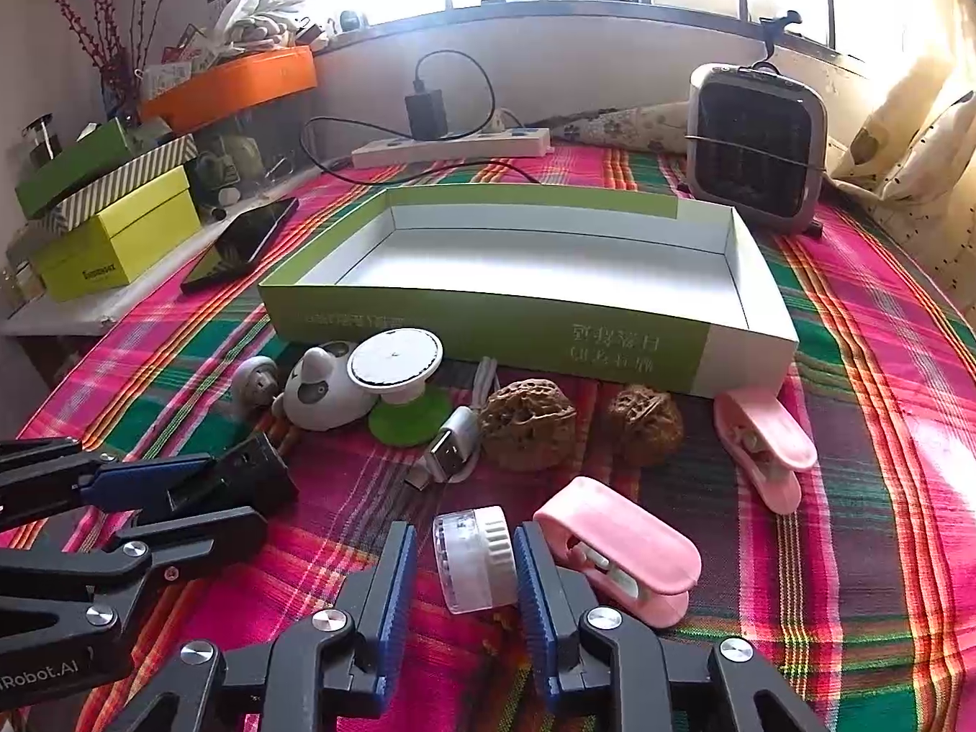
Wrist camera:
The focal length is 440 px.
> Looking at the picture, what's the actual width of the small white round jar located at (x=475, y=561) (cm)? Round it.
I'd say 2 cm.
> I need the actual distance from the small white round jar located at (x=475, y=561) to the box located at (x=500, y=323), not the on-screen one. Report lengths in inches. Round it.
My estimate is 4 in.
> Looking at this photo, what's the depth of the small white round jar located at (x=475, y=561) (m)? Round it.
Maybe 0.10 m.
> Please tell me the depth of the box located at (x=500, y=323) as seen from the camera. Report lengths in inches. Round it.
Looks like 7 in.
